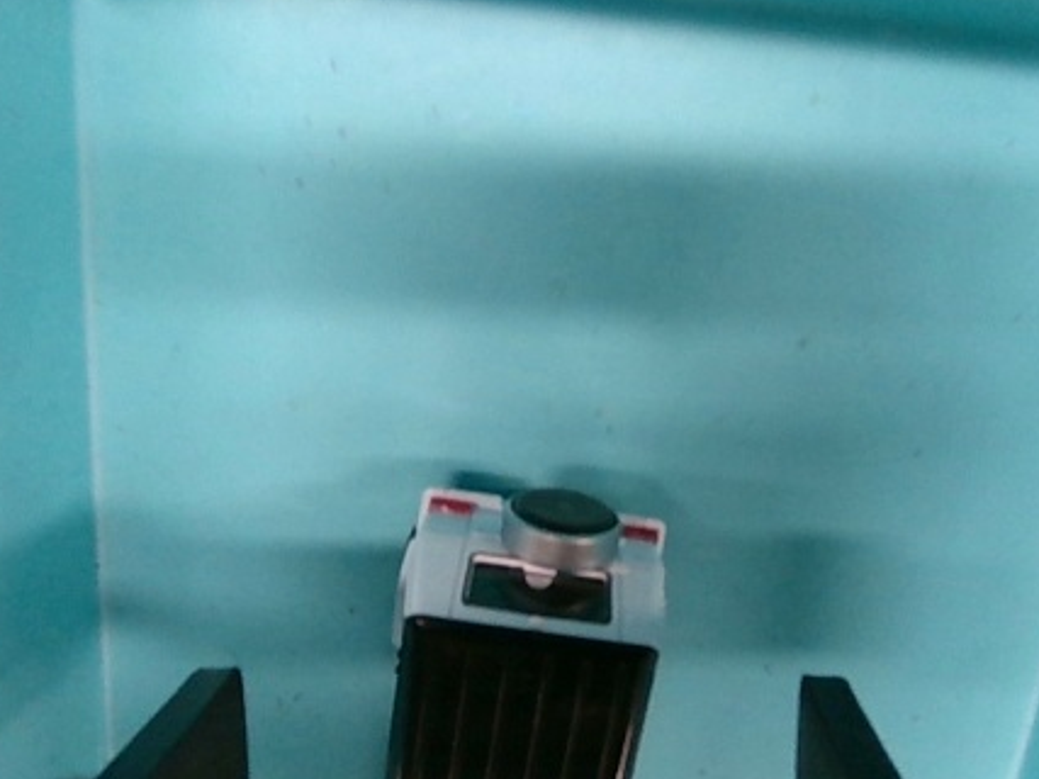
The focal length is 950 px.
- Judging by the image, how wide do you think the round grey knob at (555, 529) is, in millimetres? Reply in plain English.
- For the round grey knob at (555, 529), the width is 22 millimetres.
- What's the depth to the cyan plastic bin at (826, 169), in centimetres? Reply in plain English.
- From the lens, the cyan plastic bin at (826, 169) is about 18.6 centimetres away.
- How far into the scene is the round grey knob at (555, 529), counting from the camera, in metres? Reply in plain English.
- Relative to the camera, the round grey knob at (555, 529) sits at a depth of 0.172 metres.
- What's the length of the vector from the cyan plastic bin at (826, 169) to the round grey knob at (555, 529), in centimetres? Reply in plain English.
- Between the cyan plastic bin at (826, 169) and the round grey knob at (555, 529), the distance is 8.7 centimetres.
